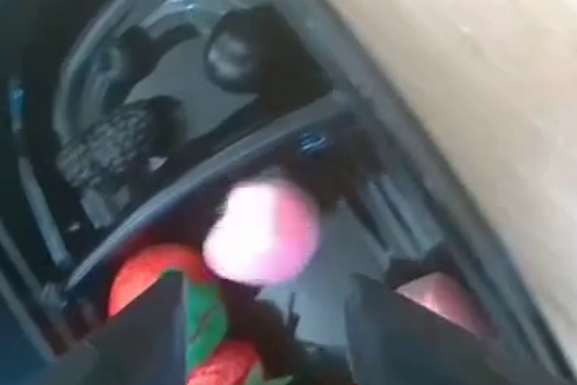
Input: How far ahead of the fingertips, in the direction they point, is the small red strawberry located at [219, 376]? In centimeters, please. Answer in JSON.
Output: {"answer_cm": 5.6}
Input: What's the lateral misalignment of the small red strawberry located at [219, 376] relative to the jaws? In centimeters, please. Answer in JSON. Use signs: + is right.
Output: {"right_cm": -1.3}
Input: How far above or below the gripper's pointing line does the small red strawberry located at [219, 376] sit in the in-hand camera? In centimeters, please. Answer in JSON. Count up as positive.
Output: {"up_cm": -6.4}
